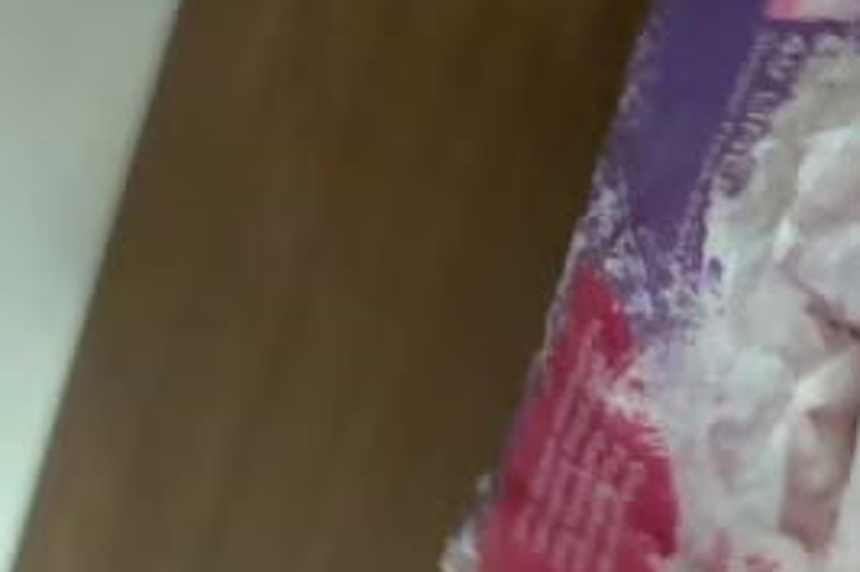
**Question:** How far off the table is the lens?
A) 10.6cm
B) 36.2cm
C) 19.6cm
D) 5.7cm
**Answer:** C) 19.6cm

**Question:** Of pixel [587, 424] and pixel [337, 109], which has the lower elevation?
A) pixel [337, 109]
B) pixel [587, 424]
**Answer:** A) pixel [337, 109]

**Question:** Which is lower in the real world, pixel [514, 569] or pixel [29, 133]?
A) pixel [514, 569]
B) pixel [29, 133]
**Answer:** B) pixel [29, 133]

